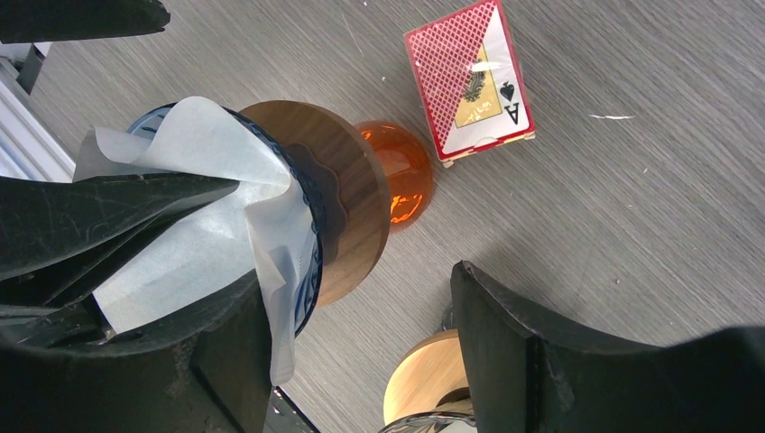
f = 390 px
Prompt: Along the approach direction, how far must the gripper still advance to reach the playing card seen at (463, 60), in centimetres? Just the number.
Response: 16.4

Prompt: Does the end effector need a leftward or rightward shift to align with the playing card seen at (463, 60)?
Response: right

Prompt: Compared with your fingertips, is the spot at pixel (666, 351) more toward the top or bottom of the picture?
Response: bottom

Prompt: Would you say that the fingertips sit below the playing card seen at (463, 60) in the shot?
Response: yes

